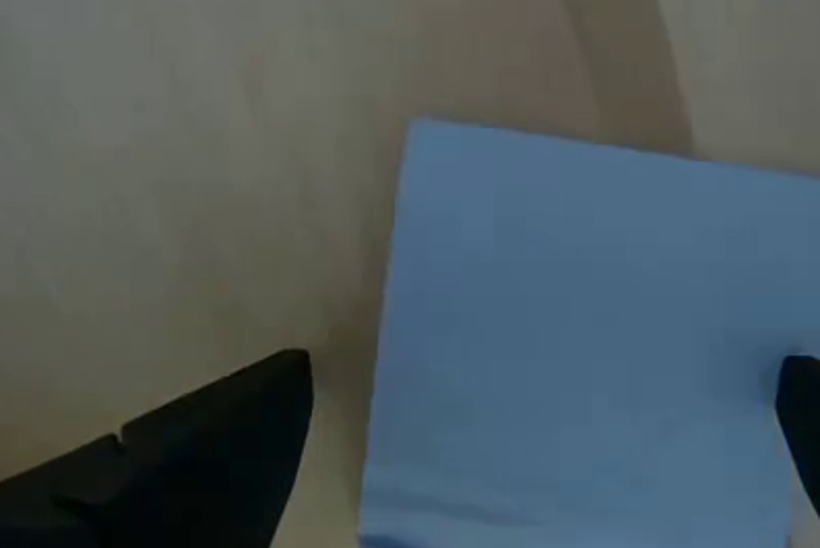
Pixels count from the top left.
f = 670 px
* **the pale blue notepad vertical displacement from end effector boresight, wrist camera:** Up 0.003 m
* **gripper lateral delta to the pale blue notepad:** Right 0.008 m
* **distance from camera to the pale blue notepad:** 0.112 m
